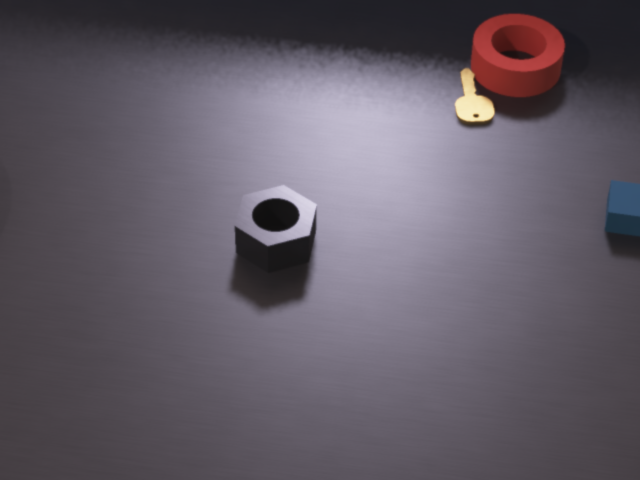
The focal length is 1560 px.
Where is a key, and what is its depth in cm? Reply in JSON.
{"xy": [472, 103], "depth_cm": 88.5}
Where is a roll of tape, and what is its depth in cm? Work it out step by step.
Location: (516, 71)
Endpoints: (472, 48), (561, 61)
Span in the image = √((561 − 472)² + (61 − 48)²) = 90 px
Real span ≈ 5.1 cm
Depth = focal length × real span ÷ span in the image = 1560 × 5.1 ÷ 90 = 88.4 cm
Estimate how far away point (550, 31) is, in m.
0.91
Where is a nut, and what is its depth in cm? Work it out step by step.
Location: (275, 213)
Endpoints: (273, 271), (276, 187)
Span in the image = √((276 − 273)² + (271 − 187)²) = 84 px
Real span ≈ 4.5 cm
Depth = focal length × real span ÷ span in the image = 1560 × 4.5 ÷ 84 = 83.6 cm
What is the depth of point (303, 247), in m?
0.79
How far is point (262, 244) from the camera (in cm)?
78.4
